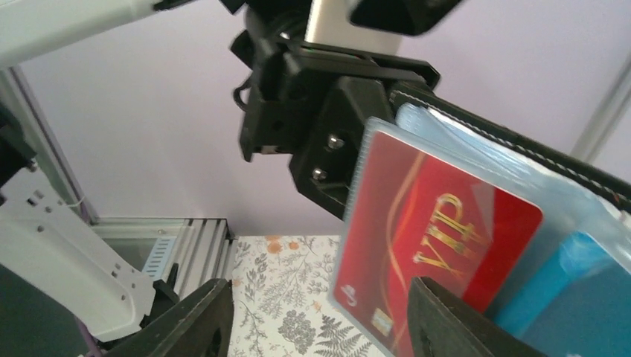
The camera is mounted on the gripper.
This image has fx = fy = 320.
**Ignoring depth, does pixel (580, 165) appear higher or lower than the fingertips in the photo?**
Pixel (580, 165) is higher in the photo.

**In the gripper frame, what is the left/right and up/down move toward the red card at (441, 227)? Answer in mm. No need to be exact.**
35 mm right and 19 mm up, roughly.

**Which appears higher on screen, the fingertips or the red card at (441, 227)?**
The red card at (441, 227) is higher in the photo.

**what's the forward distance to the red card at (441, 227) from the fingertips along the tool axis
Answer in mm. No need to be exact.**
About 8 mm, forward only.

